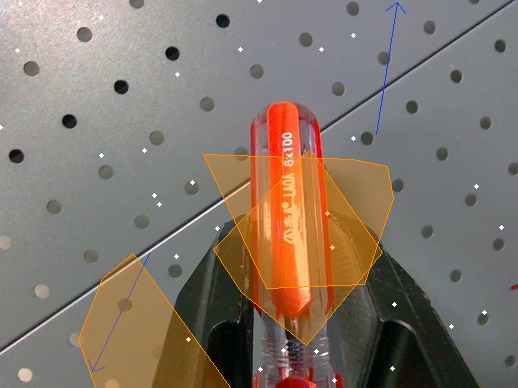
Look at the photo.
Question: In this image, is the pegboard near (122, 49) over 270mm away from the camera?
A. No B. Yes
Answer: A

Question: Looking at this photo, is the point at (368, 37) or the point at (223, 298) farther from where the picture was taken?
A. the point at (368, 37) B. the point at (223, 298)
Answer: A

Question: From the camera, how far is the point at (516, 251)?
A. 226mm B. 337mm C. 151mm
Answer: C

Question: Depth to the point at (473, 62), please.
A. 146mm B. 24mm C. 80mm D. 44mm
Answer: A

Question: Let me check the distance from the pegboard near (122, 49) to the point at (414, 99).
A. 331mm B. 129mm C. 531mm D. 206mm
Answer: B

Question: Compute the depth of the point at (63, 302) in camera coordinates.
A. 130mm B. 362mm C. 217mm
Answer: A

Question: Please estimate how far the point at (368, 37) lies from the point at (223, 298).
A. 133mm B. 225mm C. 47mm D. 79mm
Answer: A

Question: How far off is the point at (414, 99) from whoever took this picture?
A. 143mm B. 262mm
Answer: A

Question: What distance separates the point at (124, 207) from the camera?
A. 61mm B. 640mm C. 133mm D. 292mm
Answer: C

